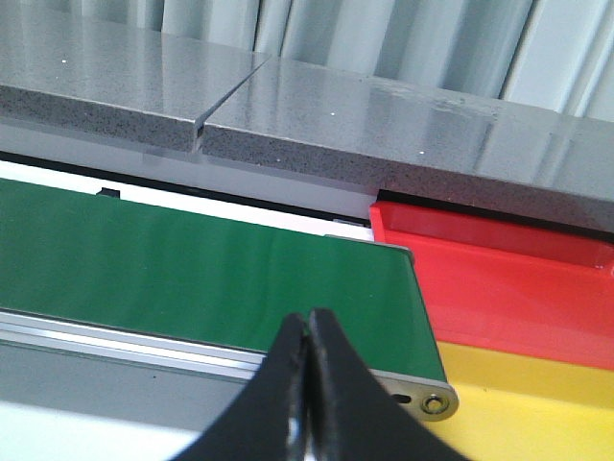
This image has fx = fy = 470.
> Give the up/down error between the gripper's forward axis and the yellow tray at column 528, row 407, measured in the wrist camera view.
down: 17.7 cm
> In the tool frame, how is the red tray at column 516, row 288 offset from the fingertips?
right: 22.1 cm / down: 17.0 cm / forward: 33.7 cm
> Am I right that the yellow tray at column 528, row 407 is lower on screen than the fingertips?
yes
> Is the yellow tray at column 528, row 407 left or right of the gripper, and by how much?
right: 16.0 cm
